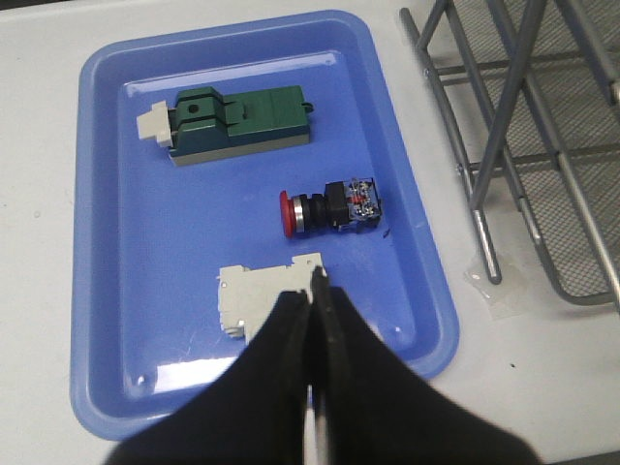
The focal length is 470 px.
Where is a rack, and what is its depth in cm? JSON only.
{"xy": [519, 58], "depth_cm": 26.9}
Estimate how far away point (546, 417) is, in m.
0.321
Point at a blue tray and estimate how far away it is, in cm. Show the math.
Location: (160, 225)
Endpoints: (75, 249), (414, 181)
Span in the image = sqrt((414 - 75)^2 + (249 - 181)^2) = 346 px
True span: about 26.2 cm
Distance = focal length * true span / span in the image = 470 * 26.2 / 346 = 35.6 cm
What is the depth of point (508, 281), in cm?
36.6
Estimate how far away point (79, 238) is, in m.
0.360
